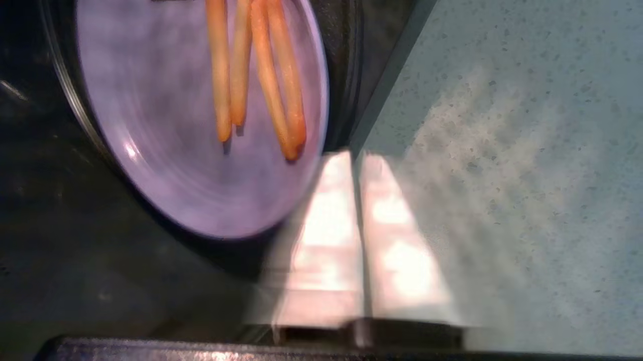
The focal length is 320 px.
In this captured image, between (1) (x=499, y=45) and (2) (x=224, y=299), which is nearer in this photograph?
(1) (x=499, y=45)

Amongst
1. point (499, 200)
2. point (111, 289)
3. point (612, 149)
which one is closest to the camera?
point (612, 149)

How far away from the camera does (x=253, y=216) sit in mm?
221

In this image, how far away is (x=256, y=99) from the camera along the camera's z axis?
0.200 m

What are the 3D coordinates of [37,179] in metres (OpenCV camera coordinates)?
(-0.248, -0.002, 0.281)

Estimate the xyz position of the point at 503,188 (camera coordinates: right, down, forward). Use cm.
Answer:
(11.5, 0.4, 20.4)

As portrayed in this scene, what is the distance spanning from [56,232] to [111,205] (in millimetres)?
44

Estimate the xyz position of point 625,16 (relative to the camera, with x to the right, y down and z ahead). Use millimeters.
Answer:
(142, -78, 151)

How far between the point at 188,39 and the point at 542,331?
0.996ft

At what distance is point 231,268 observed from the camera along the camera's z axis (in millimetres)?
292

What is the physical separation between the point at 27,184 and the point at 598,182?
1.356 ft

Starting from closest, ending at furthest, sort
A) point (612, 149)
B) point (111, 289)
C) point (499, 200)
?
point (612, 149) < point (499, 200) < point (111, 289)

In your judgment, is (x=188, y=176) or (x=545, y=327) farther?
(x=188, y=176)

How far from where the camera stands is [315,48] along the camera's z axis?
0.513ft

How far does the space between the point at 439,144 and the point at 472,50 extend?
0.201ft

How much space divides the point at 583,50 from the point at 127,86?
0.299 meters

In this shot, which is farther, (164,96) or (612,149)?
(164,96)

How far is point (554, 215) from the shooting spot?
0.622ft

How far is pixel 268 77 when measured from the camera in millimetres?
185

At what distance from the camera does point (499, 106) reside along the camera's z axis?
193 millimetres

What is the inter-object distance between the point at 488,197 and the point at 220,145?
0.612ft

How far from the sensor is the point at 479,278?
0.744 feet

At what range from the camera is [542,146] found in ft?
0.610
